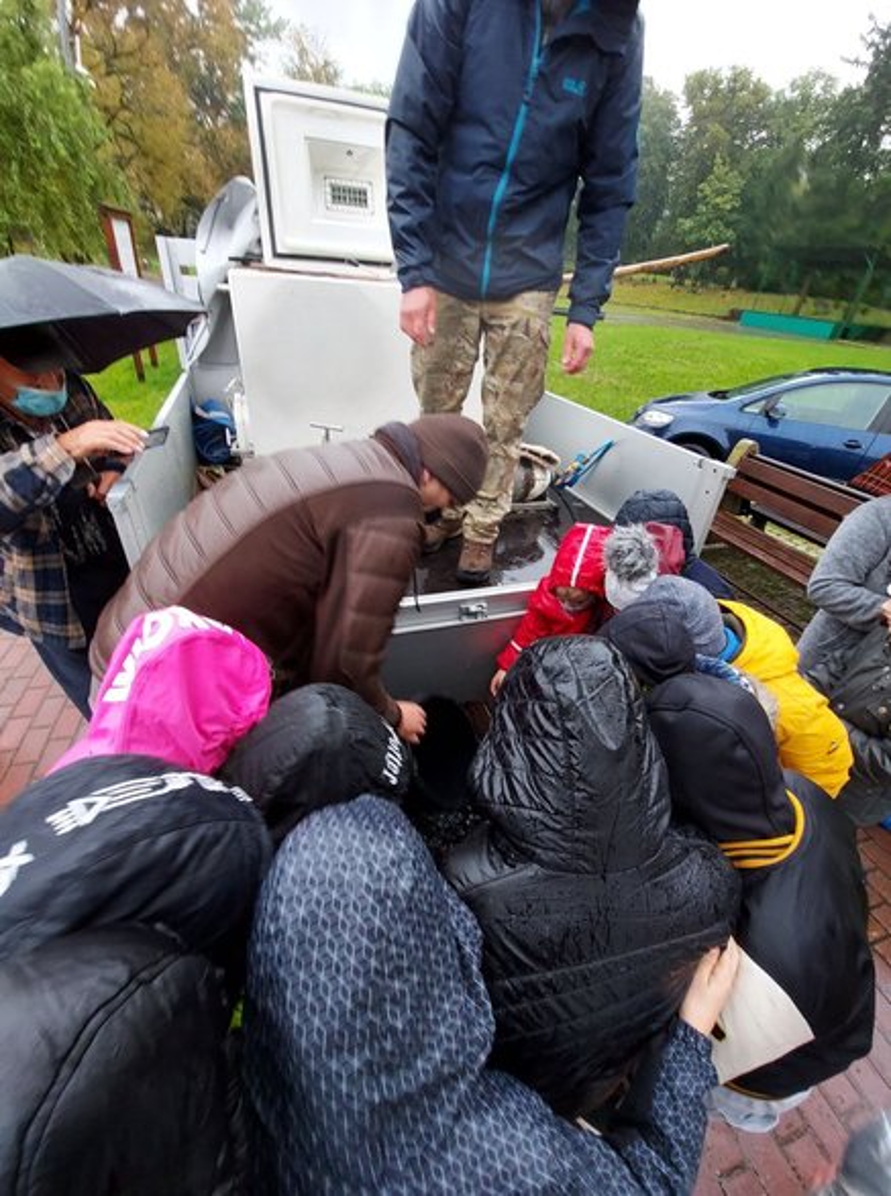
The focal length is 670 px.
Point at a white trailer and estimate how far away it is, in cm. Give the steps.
Position in the image: (359, 371)
Edges: (225, 188), (525, 604)
Size in the image = sqrt((525 - 225)^2 + (604 - 188)^2) = 513 px
Actual size ≈ 196.7 cm
Distance = focal length * actual size / size in the image = 670 * 196.7 / 513 = 256.9 cm
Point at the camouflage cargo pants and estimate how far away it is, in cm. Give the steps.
Position in the image: (500, 384)
Edges: (486, 542), (490, 302)
Size in the image = sqrt((490 - 486)^2 + (542 - 302)^2) = 240 px
Actual size ≈ 77.3 cm
Distance = focal length * actual size / size in the image = 670 * 77.3 / 240 = 215.8 cm
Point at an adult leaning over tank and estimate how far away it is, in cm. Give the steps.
Position in the image: (310, 551)
Edges: (94, 665), (486, 461)
Size in the image = sqrt((486 - 94)^2 + (665 - 461)^2) = 442 px
Actual size ≈ 87.6 cm
Distance = focal length * actual size / size in the image = 670 * 87.6 / 442 = 132.8 cm
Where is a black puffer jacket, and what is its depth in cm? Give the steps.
Position in the image: (769, 856)
Edges: (667, 620), (851, 1060)
Size in the image = sqrt((851 - 667)^2 + (1060 - 620)^2) = 477 px
Actual size ≈ 75.9 cm
Distance = focal length * actual size / size in the image = 670 * 75.9 / 477 = 106.6 cm
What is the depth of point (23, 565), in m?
1.478
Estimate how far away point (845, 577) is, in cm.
176.0
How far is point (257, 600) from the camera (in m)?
1.334
